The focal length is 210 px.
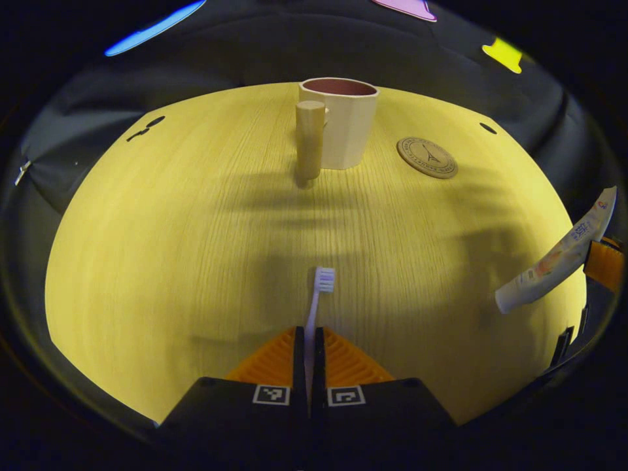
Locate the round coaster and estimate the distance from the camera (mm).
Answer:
(427, 157), 233 mm

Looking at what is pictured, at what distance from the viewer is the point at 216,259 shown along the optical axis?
17.0 centimetres

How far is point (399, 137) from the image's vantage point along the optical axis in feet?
0.840

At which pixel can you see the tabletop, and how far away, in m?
(169,248), 0.172 m

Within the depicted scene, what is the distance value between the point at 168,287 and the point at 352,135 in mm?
239

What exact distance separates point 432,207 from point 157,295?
0.297m

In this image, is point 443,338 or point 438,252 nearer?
point 443,338

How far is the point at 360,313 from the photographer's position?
15.0cm

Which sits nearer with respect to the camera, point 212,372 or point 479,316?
point 212,372

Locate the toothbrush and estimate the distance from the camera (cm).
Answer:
(324, 279), 15.8 cm

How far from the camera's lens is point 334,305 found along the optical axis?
6.05 inches

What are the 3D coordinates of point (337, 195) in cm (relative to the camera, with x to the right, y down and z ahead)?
(2.3, -4.4, 20.3)

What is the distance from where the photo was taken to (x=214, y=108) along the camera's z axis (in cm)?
30.8

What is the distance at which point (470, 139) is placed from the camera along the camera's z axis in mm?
278

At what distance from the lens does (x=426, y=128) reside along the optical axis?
0.904 ft

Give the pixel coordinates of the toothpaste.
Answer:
(555, 261)

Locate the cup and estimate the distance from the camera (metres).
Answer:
[345,127], 0.169 metres

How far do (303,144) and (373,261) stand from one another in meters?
0.124

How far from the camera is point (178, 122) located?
296 millimetres

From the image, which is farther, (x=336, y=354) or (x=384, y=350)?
(x=384, y=350)

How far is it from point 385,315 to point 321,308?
2.06 inches

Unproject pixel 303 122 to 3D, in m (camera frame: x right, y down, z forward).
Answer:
(-0.008, -0.095, 0.135)
